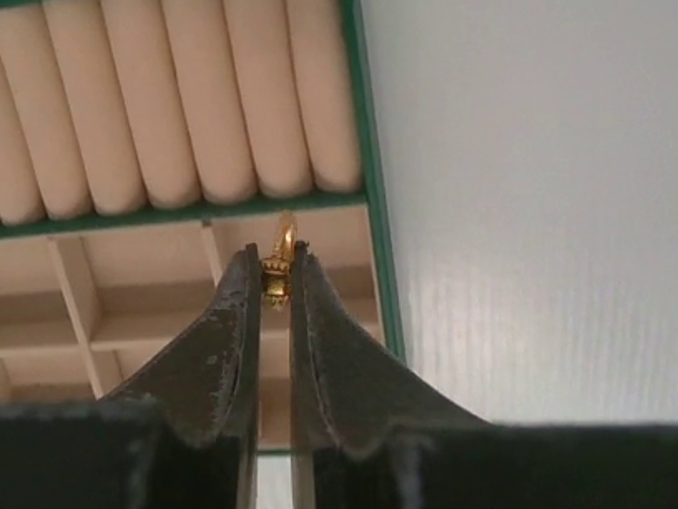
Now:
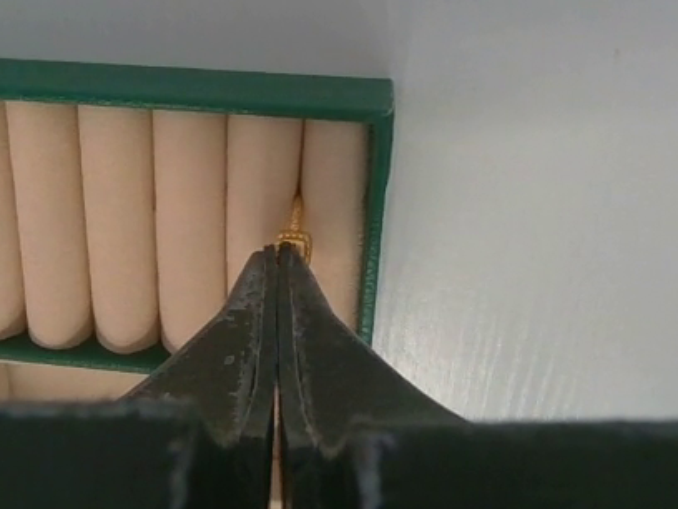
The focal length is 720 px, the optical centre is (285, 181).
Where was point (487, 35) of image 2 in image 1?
out of view
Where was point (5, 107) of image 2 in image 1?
[43, 7]
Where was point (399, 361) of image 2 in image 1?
[414, 189]
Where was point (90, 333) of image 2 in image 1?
[144, 198]
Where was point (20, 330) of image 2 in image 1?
[87, 205]
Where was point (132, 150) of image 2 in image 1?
[147, 24]
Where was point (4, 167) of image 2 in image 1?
[51, 62]
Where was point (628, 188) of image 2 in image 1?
out of view
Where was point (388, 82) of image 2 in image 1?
out of view
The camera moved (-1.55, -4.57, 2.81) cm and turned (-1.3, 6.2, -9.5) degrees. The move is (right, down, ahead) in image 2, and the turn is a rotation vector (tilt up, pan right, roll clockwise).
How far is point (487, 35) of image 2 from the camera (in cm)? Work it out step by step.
In image 1: out of view, so can't triangulate
Estimated depth ≈ 15.4 cm
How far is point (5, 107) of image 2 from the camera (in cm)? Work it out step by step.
In image 1: (43, 7)
Lens distortion: small
Corrected for the turn = (43, 7) rotated by (1.3, -6.2, 9.5) degrees = (-13, -64)
Disparity in y = -64 − 107 = -171 px
Pixels from centre = -64 − 181 = -245 px
Depth = (focal length × move down − pixels from centre × move ahead) ÷ disparity = (720 × (-4.57) − (-245) × 2.81) ÷ (-171) = (-3290.4 − (-688.45)) ÷ (-171) = -2601.95 ÷ (-171) = 15.2 cm
